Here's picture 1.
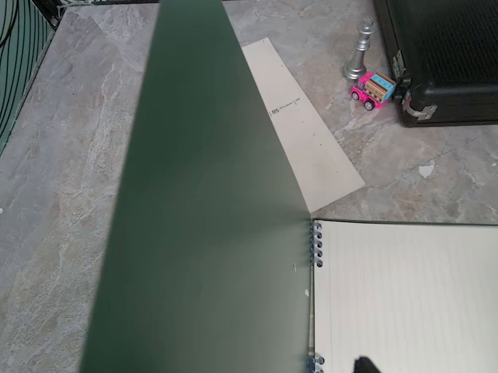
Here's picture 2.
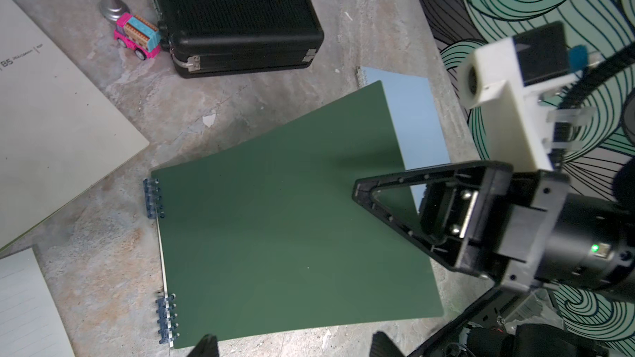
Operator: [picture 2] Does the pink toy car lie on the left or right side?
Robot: left
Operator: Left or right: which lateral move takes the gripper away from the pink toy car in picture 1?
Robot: left
